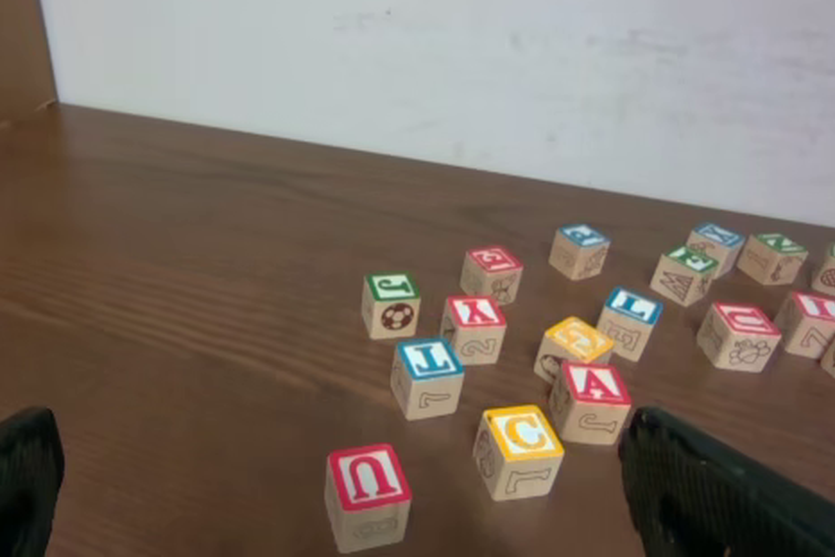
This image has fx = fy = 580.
Query: Distance of the block at <518, 450> from the gripper fingertips?
Result: 7.9in
